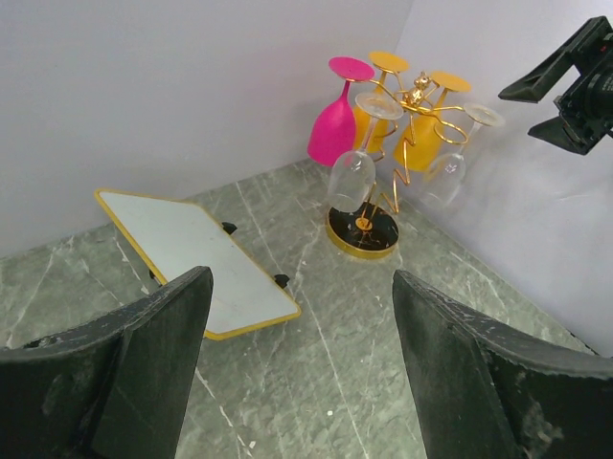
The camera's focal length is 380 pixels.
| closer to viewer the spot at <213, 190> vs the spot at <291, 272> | spot at <291, 272> |
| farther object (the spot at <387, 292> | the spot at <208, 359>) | spot at <387, 292> |
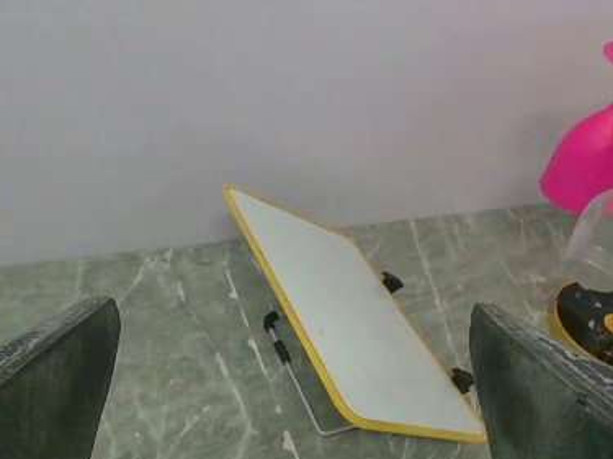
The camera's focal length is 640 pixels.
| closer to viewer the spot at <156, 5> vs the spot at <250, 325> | spot at <156, 5> |
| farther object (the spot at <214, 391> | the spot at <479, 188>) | spot at <479, 188> |
